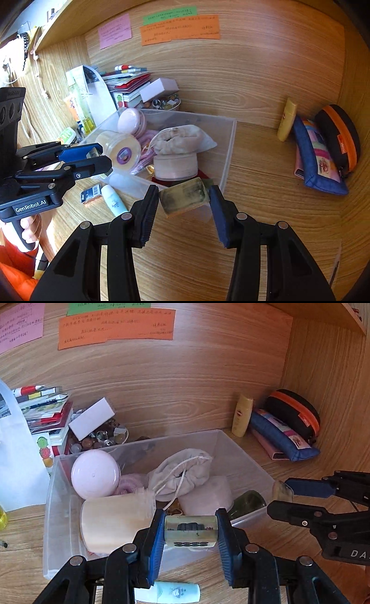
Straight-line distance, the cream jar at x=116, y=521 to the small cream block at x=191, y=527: 65 mm.
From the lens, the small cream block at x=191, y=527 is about 107 mm away.
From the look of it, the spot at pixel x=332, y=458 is 325 mm from the camera.
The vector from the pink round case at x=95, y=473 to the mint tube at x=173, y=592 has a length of 154 mm.
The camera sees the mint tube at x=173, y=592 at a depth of 140 mm.
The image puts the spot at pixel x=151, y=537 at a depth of 84 mm.
